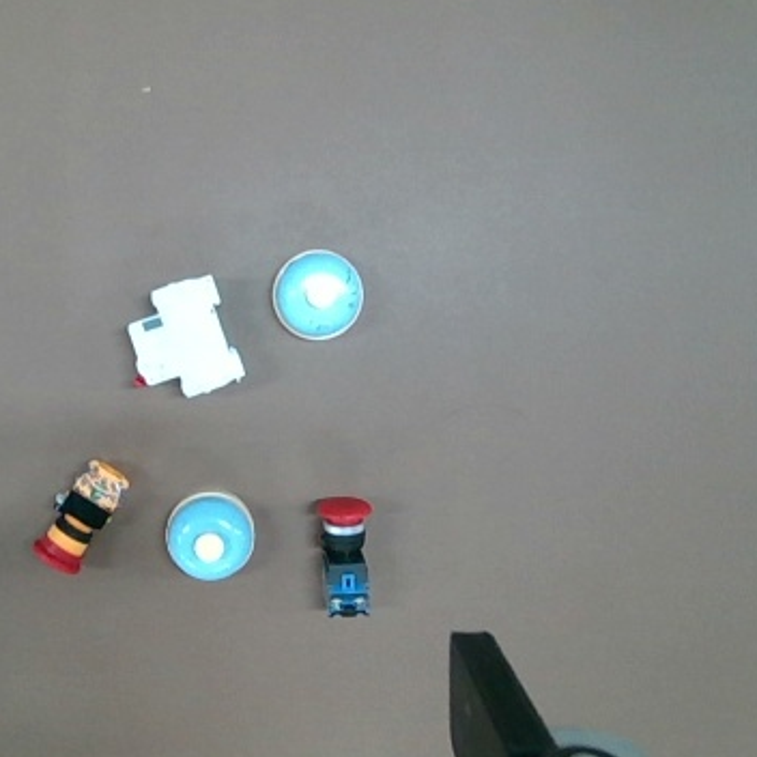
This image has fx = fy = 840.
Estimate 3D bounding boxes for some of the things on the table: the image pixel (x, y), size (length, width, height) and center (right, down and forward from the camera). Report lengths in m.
blue round lid: [317, 293]; [0.060, 0.056, 0.039]; [-0.043, -0.060, 0.582] m
blue round lid: [211, 536]; [0.057, 0.054, 0.039]; [-0.118, 0.111, 0.582] m
toy figurine: [347, 577]; [0.080, 0.034, 0.035]; [-0.026, 0.124, 0.601] m

